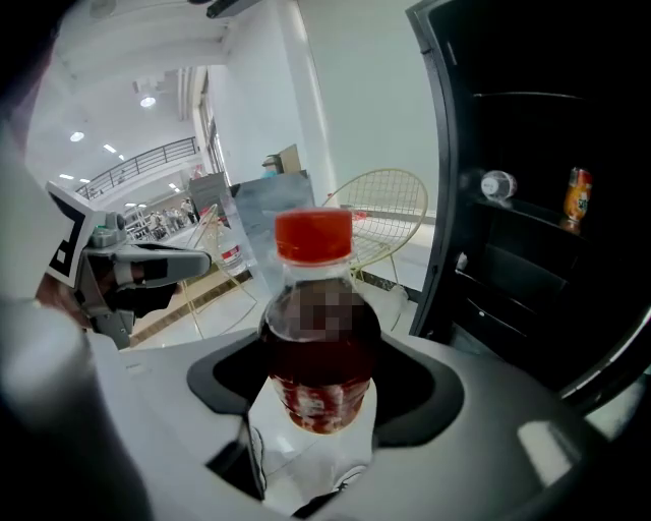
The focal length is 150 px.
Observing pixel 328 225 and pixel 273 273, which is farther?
pixel 273 273

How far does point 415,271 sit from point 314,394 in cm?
84.1

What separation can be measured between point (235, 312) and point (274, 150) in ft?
4.549

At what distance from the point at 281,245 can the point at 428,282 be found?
1.134 feet

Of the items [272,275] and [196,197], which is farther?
[196,197]

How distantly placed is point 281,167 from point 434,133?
1.055 metres

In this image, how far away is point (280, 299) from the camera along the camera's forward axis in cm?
8.7

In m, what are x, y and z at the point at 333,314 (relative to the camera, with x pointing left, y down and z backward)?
(-0.007, 0.030, -0.074)

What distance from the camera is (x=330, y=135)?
0.962 metres

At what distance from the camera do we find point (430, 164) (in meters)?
0.614

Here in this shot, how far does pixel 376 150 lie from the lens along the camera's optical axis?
2.583 feet

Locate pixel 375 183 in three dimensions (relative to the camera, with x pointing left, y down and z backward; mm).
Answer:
(-365, -459, -908)

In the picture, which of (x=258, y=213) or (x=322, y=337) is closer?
(x=322, y=337)

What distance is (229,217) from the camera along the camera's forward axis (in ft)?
3.344

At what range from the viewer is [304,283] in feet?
0.264

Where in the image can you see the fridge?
(549, 265)

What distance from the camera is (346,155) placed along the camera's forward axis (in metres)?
0.955

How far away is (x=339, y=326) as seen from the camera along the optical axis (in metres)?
0.074
